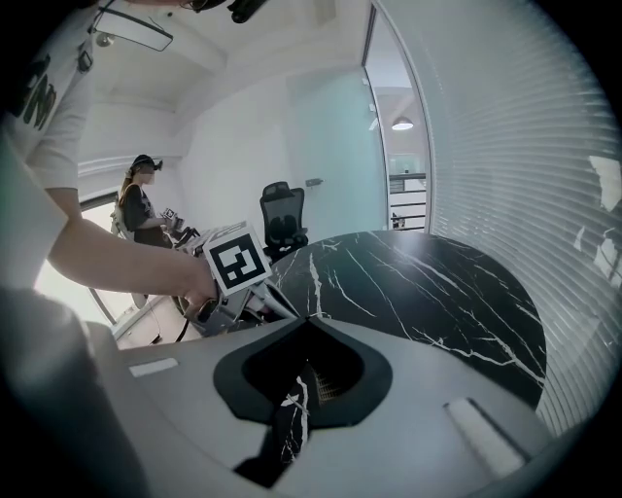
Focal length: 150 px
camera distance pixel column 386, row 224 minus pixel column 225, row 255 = 1.53 m
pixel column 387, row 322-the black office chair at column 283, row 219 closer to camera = pixel column 387, row 322
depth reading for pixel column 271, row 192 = 1.48 m
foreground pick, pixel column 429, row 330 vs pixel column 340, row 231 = pixel column 429, row 330
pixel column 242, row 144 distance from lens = 1.60 m
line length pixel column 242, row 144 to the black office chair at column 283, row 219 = 1.19 m
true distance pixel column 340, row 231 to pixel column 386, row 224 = 0.58 m
